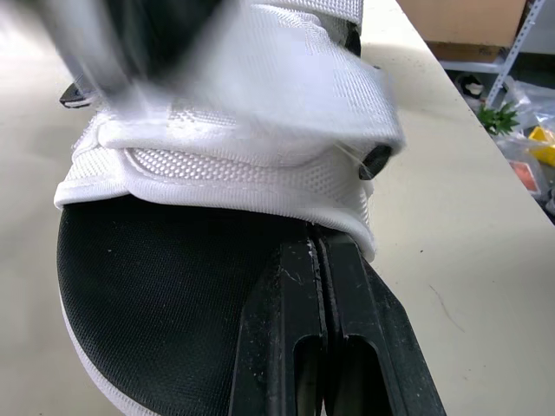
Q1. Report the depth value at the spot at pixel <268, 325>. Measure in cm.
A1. 6.1 cm

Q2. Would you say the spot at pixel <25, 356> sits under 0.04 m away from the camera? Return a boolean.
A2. false

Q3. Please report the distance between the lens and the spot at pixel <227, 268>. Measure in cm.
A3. 8.8 cm

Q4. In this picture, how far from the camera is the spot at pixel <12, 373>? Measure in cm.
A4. 9.1 cm

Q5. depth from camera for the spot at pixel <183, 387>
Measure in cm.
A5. 7.6 cm

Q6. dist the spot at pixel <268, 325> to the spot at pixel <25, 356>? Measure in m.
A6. 0.080 m

